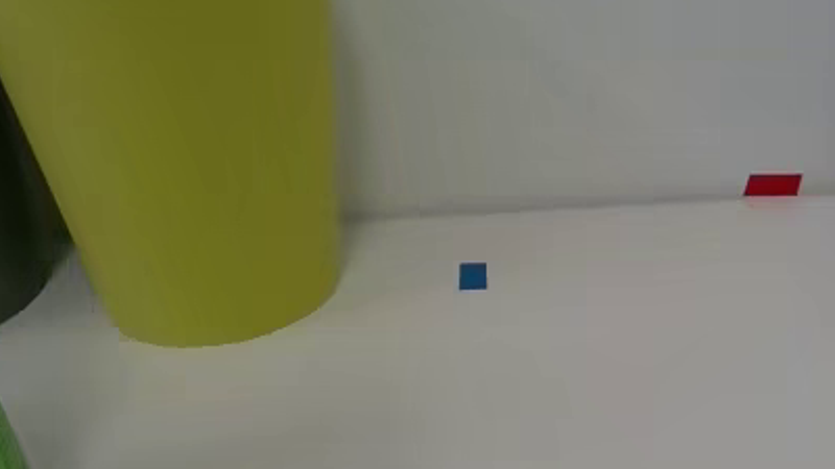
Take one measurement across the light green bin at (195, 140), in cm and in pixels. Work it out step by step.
Actual size ≈ 17.2 cm
Opposite edges: (25, 133), (336, 120)
Size in pixels = √((336 − 25)² + (133 − 120)²) = 311 px
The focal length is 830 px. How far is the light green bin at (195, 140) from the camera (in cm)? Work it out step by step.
Distance = focal length × actual size ÷ size in pixels = 830 × 17.2 ÷ 311 = 45.9 cm
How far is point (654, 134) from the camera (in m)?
0.631
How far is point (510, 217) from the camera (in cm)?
65.2
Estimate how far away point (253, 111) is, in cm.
43.4
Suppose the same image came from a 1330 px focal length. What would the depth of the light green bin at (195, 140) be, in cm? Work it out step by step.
Distance = focal length × actual size ÷ size in pixels = 1330 × 17.2 ÷ 311 = 73.6 cm
